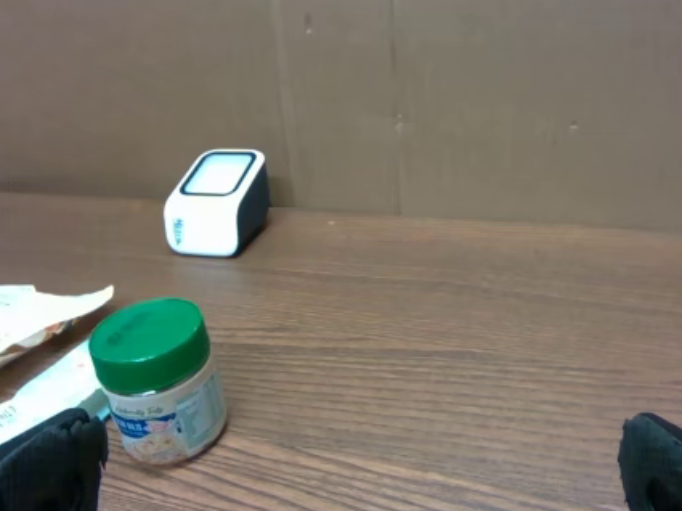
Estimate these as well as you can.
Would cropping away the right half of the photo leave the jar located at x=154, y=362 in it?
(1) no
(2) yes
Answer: (2)
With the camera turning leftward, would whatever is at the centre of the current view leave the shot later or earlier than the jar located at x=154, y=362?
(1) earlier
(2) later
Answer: (1)
